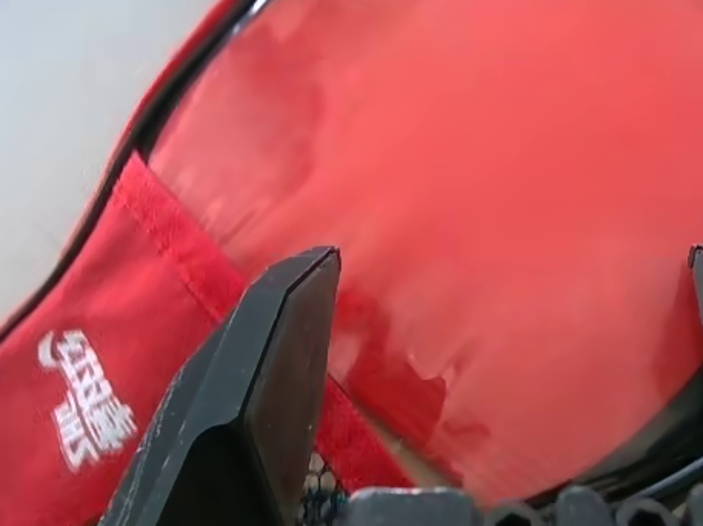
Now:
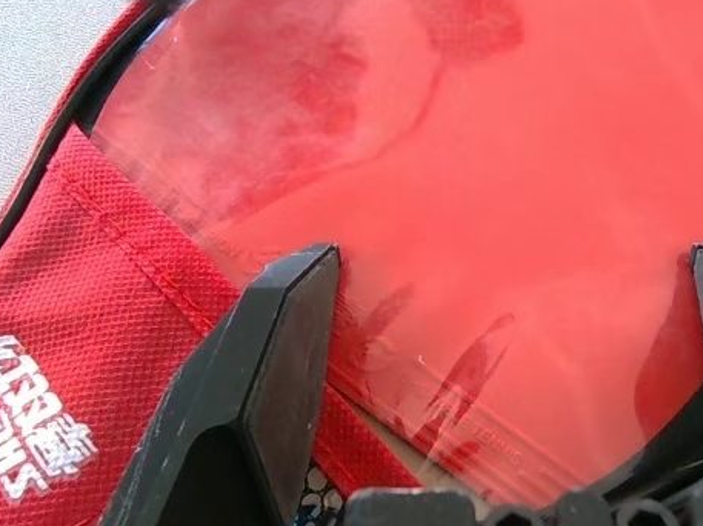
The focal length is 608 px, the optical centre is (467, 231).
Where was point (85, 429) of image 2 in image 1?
[129, 411]
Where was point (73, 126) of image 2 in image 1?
[133, 154]
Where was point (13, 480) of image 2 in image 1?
[74, 451]
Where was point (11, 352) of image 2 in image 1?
[79, 345]
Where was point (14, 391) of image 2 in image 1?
[79, 377]
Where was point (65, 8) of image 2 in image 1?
[135, 51]
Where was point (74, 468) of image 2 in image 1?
[119, 443]
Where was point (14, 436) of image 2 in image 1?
[77, 414]
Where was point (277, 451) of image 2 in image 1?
on the gripper
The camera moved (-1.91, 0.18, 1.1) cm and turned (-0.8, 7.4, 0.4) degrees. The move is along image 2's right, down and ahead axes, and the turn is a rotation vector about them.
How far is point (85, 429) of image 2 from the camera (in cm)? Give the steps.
Same point in image 1: (129, 411)
Lens distortion: small
With the camera's turn undone = (129, 411) rotated by (0.8, -7.4, -0.4) degrees = (21, 420)
Parallax in x = 21 - 85 = -64 px
Pixels from centre = 21 - 467 = -446 px
Depth = (focal length * move right - pixels from centre * move ahead) / parallax = (608 * (-1.91) - (-446) * 1.1) / (-64) = (-1161.28 - (-490.6)) / (-64) = -670.68 / (-64) = 10.5 cm
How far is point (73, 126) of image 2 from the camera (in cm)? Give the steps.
Same point in image 1: (133, 154)
Lens distortion: small
With the camera's turn undone = (133, 154) rotated by (0.8, -7.4, -0.4) degrees = (21, 141)
Parallax in x = 21 - 73 = -52 px
Pixels from centre = 21 - 467 = -446 px
Depth = (focal length * move right - pixels from centre * move ahead) / parallax = (608 * (-1.91) - (-446) * 1.1) / (-52) = (-1161.28 - (-490.6)) / (-52) = -670.68 / (-52) = 12.9 cm
